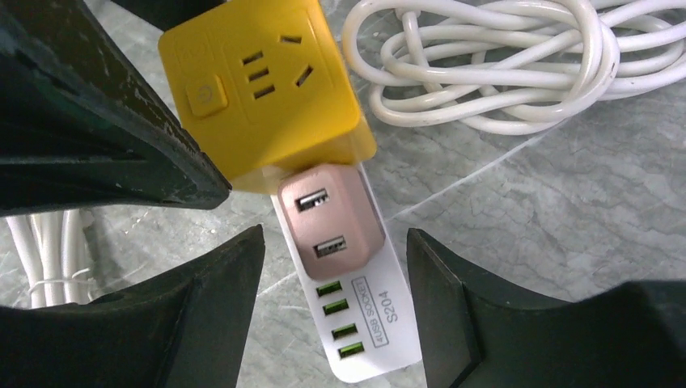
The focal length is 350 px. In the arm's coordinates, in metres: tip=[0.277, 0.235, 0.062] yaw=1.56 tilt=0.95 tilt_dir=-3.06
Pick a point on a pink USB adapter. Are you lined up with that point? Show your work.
Pink USB adapter: pixel (328, 222)
Where the gripper would land if it went straight down: (335, 236)
Error right in the picture ≈ 0.002 m
Error up in the picture ≈ 0.006 m
Picture right, in the arm's axes = (cos(yaw), sin(yaw)) = (cos(1.56), sin(1.56)) = (0.011, 1.000)
Picture up, in the arm's axes = (-sin(yaw), cos(yaw)) = (-1.000, 0.011)
Move = error right × picture right + error up × picture up = 0.002 × (0.011, 1.000) + 0.006 × (-1.000, 0.011) = (-0.006, 0.002) m
New position = tip + move = (0.277, 0.235) + (-0.006, 0.002) = (0.271, 0.237) m
Distance to move = √((-0.006)² + 0.002²) = 0.006 m
Lined up (within 0.02 m)? 0.006 < 0.02, so yes
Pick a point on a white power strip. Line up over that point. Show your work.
White power strip: pixel (380, 324)
Where the gripper would land if it went straight down: (335, 236)
Error right in the picture ≈ 0.017 m
Error up in the picture ≈ -0.043 m
Picture right, in the arm's axes = (cos(yaw), sin(yaw)) = (cos(1.56), sin(1.56)) = (0.011, 1.000)
Picture up, in the arm's axes = (-sin(yaw), cos(yaw)) = (-1.000, 0.011)
Move = error right × picture right + error up × picture up = 0.017 × (0.011, 1.000) + (-0.043) × (-1.000, 0.011) = (0.043, 0.017) m
New position = tip + move = (0.277, 0.235) + (0.043, 0.017) = (0.320, 0.252) m
Distance to move = √(0.043² + 0.017²) = 0.046 m
Lined up already (within 0.02 m)? 0.046 ≥ 0.02, so no
